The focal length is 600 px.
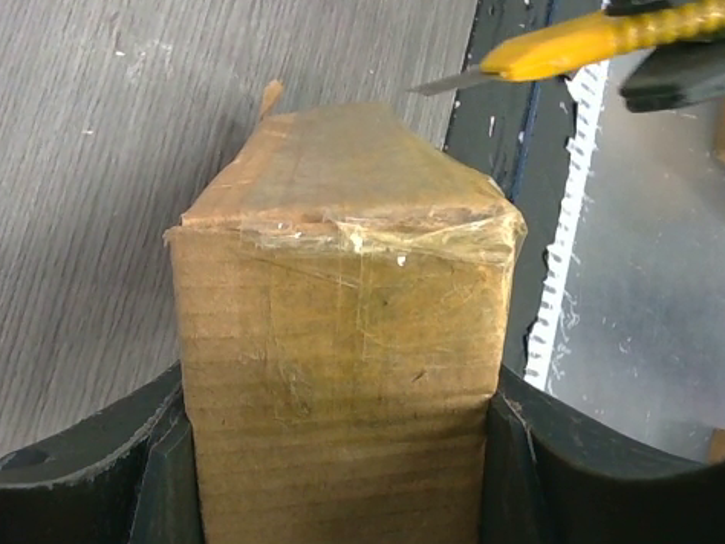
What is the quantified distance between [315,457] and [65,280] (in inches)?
6.63

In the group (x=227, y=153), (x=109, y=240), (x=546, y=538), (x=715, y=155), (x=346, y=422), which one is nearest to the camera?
(x=546, y=538)

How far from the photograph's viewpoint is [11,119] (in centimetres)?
21.5

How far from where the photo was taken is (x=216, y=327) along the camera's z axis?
91 millimetres

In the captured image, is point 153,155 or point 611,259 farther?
point 611,259

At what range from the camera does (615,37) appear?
12.8 centimetres

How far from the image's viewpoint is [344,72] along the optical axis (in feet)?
0.981

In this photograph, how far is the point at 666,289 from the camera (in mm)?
479

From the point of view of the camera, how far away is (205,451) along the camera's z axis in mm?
96

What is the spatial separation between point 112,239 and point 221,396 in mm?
165

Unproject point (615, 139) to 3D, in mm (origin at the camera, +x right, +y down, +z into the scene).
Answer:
(183, -96, 435)

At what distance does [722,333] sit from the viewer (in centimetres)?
53.7

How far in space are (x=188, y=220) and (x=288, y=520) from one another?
53 millimetres

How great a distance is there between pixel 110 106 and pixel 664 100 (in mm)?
199

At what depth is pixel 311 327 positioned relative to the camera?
92mm

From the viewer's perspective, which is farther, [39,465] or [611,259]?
[611,259]

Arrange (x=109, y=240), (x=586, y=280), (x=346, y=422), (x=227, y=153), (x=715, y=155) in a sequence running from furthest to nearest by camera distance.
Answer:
(x=715, y=155)
(x=586, y=280)
(x=227, y=153)
(x=109, y=240)
(x=346, y=422)

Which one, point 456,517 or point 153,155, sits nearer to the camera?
point 456,517

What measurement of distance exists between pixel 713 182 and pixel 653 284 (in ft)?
0.428

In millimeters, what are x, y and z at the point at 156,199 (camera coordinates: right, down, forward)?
(-85, -30, 246)

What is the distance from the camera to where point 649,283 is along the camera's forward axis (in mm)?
464

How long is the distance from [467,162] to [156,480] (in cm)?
29.7

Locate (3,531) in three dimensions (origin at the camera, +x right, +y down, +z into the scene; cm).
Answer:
(-3.0, 2.1, 4.9)
